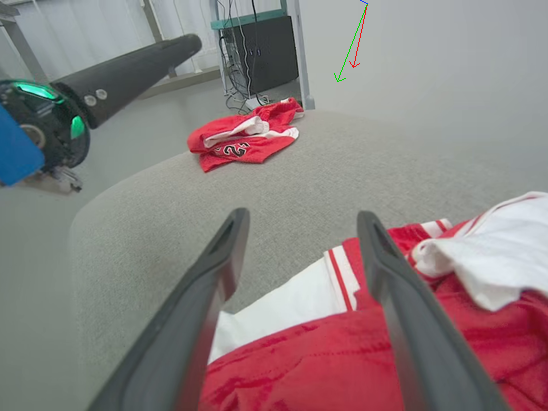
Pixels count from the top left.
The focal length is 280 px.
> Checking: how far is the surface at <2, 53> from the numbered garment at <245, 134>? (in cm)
Approximately 210.7 cm
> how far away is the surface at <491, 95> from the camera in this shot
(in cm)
Approximately 51.7 cm
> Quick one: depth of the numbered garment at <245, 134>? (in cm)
Approximately 42.2 cm
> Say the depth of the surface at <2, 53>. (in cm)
Approximately 166.7 cm
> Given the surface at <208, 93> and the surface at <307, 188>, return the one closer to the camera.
The surface at <307, 188>
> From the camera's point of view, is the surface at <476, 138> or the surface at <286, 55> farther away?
The surface at <286, 55>
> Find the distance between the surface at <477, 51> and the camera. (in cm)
Approximately 50.7 cm
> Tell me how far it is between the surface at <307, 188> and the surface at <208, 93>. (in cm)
Approximately 258.5 cm
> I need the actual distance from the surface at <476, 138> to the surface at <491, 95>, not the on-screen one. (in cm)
Approximately 9.8 cm
